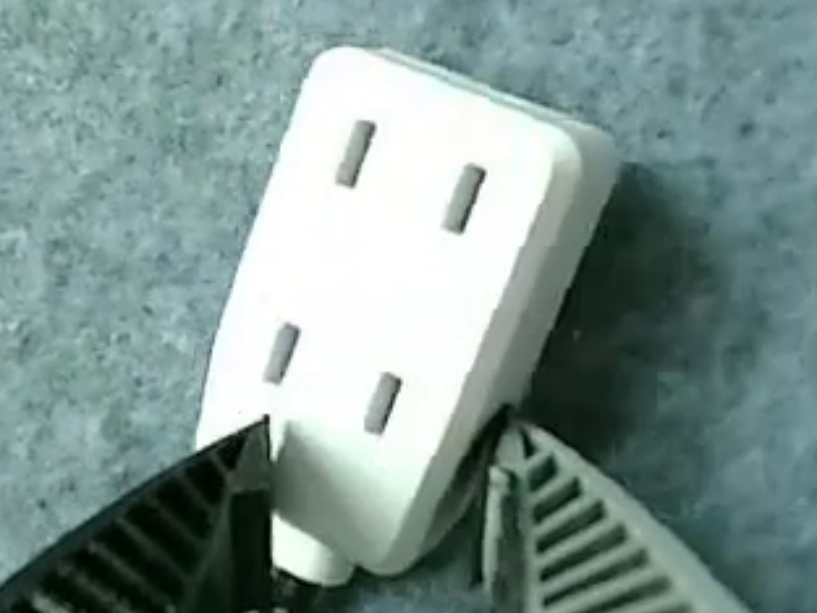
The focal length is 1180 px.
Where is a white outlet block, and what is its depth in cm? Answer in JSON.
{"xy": [415, 276], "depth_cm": 11.8}
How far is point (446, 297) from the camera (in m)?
0.116
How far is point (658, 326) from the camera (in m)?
0.129
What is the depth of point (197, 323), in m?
0.143
